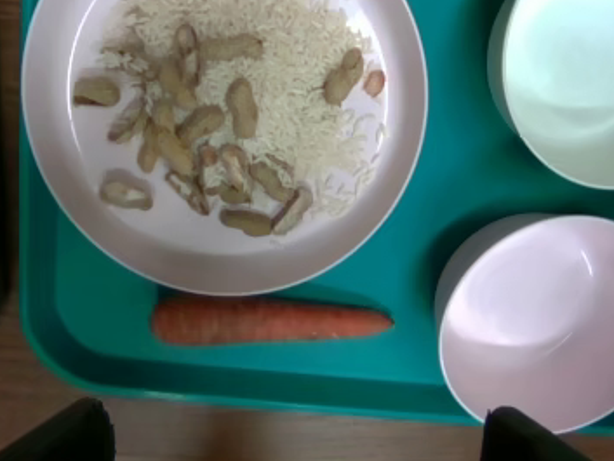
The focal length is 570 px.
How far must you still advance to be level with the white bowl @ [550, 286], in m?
0.200 m

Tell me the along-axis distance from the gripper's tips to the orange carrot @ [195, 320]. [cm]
16.4 cm

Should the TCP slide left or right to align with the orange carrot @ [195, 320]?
Left

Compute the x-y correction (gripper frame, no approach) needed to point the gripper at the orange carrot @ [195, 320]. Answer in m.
Left 0.051 m, down 0.094 m

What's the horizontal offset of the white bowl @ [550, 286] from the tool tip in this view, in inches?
Right 5.6 in

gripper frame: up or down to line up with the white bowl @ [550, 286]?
Down

